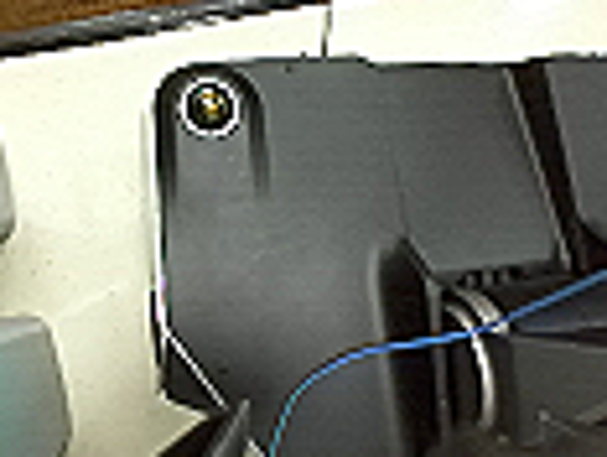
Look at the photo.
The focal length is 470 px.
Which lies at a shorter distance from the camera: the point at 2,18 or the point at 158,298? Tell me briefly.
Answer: That's the point at 158,298.
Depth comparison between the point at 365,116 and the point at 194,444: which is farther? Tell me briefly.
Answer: It's the point at 365,116.
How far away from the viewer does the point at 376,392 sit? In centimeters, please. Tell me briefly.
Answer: About 41.0 cm from the camera.
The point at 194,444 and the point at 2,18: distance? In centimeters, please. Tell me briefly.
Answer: Approximately 80.2 cm.
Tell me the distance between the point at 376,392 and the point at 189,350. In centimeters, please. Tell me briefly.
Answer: approx 16.5 cm
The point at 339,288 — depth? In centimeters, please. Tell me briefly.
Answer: Roughly 42.8 cm.
